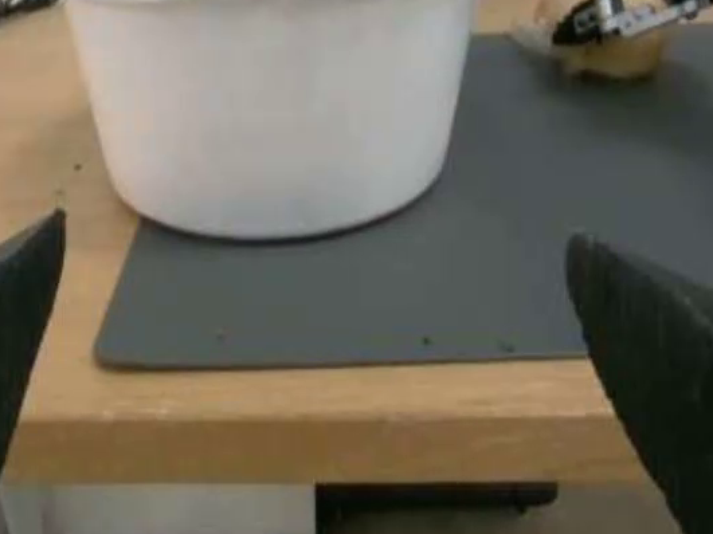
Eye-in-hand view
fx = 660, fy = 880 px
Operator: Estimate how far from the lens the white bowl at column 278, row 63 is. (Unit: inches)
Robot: 10.1 in from the camera.
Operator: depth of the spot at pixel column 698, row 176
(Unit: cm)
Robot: Close to 36.1 cm.
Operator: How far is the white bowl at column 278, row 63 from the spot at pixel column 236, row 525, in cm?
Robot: Looks like 99.8 cm.
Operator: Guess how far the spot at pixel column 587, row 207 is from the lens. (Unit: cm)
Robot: Depth: 33.3 cm.
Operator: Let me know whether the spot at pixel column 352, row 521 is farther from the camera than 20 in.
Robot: Yes.
